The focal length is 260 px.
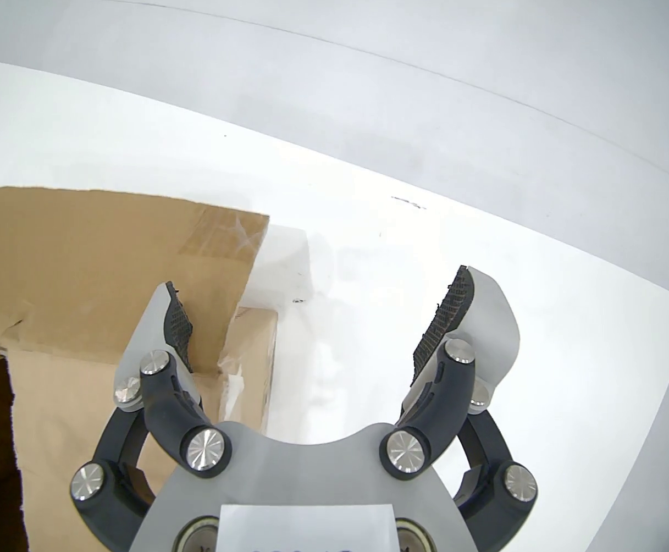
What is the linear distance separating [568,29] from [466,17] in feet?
1.38

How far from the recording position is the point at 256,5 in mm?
865

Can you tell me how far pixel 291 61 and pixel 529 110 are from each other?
86.4 centimetres

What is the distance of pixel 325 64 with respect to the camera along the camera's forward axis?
88.5 cm

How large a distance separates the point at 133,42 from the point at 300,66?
646mm

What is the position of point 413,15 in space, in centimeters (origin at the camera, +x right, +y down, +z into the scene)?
(28.3, -92.9, 88.9)

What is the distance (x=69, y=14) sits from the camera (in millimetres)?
851

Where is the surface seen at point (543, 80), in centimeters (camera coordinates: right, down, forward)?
(76.0, -70.8, 91.5)

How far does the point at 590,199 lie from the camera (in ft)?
3.06

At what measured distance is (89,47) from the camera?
0.86 metres

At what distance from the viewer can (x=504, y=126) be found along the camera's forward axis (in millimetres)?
918

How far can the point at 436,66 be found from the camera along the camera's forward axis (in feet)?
2.95

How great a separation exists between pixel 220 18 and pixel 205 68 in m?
0.19

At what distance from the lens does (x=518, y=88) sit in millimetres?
912

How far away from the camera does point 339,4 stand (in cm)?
87.7

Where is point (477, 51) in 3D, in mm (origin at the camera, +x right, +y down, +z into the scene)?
(509, -798, 902)

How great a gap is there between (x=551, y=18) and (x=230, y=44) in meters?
1.22
